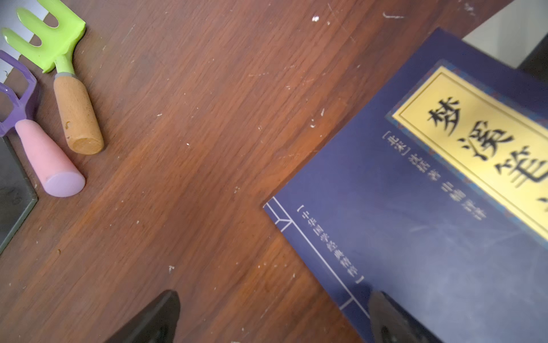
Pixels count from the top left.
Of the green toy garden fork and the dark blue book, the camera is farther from the green toy garden fork.
